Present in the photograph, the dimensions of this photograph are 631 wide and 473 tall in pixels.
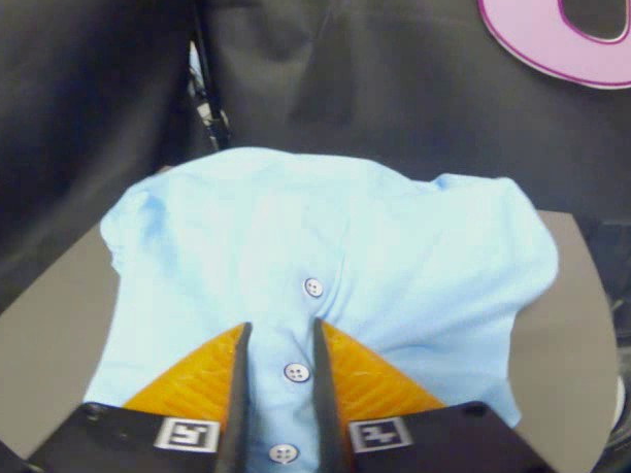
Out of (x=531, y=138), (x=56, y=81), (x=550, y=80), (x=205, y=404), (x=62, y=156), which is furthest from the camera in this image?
(x=531, y=138)

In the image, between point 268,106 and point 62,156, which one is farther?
point 268,106

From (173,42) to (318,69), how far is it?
0.634 feet

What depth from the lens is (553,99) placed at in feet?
1.125

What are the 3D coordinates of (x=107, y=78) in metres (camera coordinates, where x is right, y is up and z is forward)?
(-0.215, 0.182, 0.265)

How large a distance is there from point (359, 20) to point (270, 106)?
0.187 m

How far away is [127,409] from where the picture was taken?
0.227ft

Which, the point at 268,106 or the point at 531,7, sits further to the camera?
the point at 268,106

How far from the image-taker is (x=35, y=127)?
0.709 ft

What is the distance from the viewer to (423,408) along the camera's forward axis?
3.34 inches

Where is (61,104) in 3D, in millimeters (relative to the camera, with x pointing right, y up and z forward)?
(-242, 138, 231)

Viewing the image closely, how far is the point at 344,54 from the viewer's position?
379 mm

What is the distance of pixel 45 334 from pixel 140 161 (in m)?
0.245

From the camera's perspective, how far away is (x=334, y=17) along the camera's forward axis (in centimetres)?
34.0

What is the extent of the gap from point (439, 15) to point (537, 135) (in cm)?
23.8

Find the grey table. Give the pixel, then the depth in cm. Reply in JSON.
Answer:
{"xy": [37, 351], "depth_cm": 16.7}

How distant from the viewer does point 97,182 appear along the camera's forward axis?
299mm

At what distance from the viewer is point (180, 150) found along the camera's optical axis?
1.309ft
